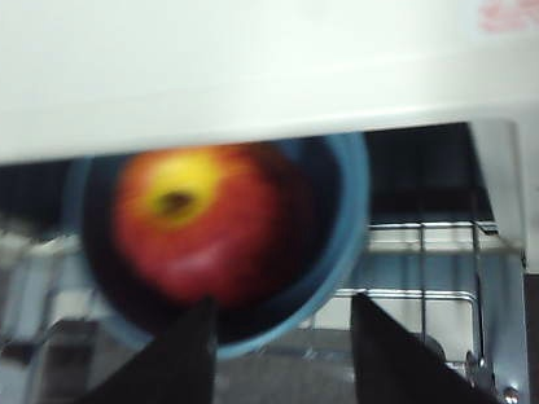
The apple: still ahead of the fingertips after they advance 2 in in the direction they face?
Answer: Yes.
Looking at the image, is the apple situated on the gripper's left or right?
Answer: left
